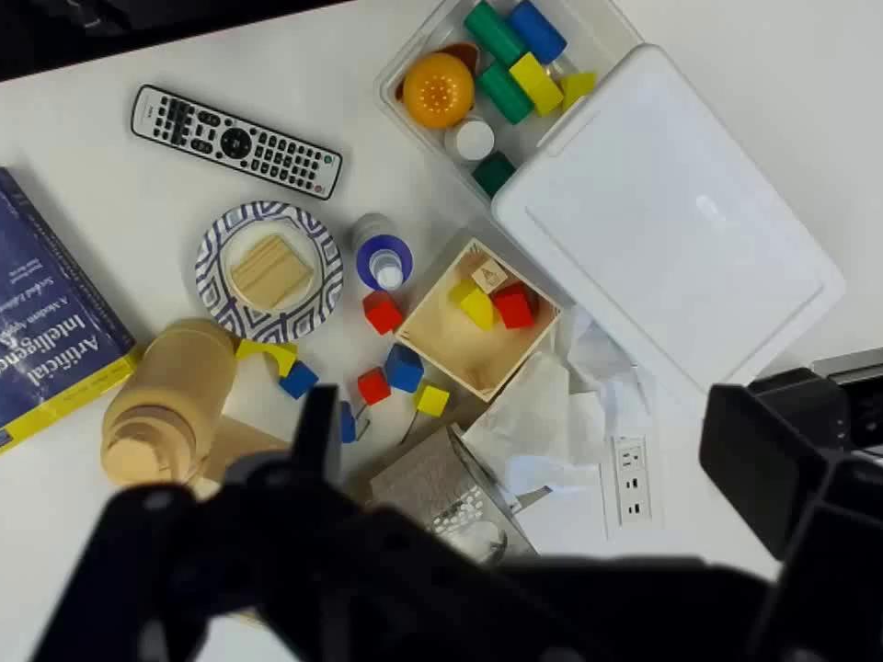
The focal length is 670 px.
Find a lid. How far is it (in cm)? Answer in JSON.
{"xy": [650, 219], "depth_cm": 62.0}
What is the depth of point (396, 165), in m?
0.703
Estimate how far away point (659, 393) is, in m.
0.822
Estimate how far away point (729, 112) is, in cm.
72.3
